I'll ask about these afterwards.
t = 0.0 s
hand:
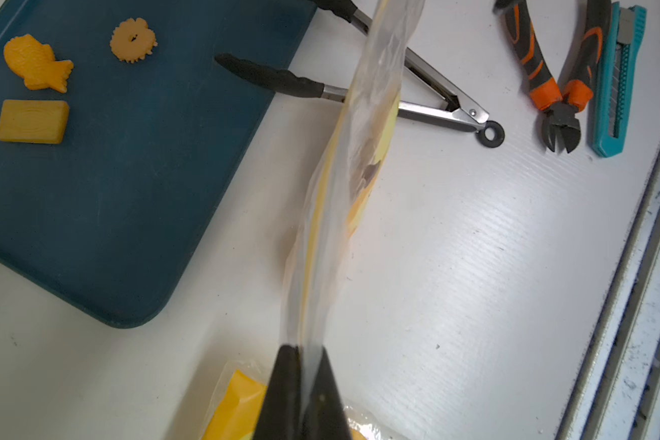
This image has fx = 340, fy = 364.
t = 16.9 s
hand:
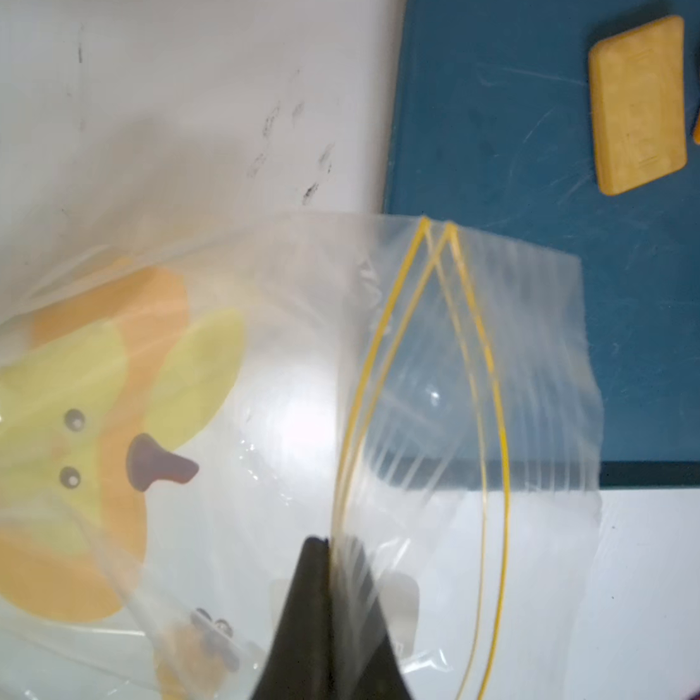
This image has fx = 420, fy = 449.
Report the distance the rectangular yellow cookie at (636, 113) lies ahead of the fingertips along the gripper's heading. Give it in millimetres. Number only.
125
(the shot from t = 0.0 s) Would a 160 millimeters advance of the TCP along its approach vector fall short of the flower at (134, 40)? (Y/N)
Y
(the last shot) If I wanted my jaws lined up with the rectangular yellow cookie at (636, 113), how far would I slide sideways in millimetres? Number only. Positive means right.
122
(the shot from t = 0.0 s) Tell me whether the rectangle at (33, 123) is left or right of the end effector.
left
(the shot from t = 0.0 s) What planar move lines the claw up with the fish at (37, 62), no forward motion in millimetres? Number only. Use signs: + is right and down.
(-237, -34)
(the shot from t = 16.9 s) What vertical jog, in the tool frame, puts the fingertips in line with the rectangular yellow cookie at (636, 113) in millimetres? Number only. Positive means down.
-80
